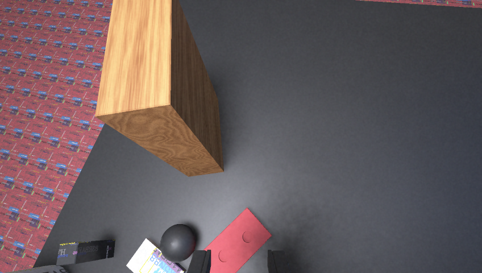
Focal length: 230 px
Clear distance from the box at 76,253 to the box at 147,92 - 12.5 cm
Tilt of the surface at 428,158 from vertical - 90 degrees
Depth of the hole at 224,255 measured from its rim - 0.3 cm
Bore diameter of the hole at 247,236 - 1.3 cm
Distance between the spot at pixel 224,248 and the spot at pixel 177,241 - 5.9 cm
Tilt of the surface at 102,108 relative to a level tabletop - 0 degrees
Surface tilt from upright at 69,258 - 90 degrees
